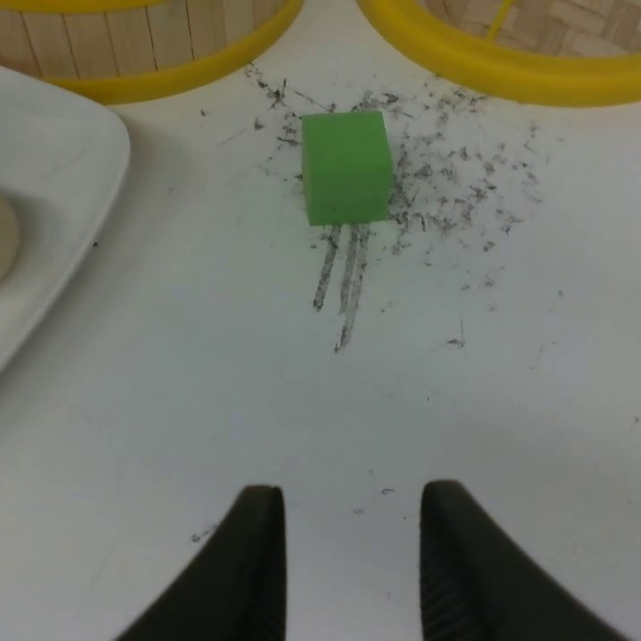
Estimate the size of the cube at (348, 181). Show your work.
Actual span ~ 4.6 cm
Endpoints: (344, 113), (351, 223)
Apparent span = sqrt((351 - 344)**2 + (223 - 113)**2) = 110 px
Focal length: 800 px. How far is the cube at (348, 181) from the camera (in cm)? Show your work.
Depth = focal length * actual span / apparent span = 800 * 4.6 / 110 = 33.5 cm
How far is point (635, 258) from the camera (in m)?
0.350
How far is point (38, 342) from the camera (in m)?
0.321
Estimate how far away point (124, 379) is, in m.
0.313
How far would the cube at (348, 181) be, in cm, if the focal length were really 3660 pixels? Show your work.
Depth = focal length * actual span / apparent span = 3660 * 4.6 / 110 = 153.1 cm
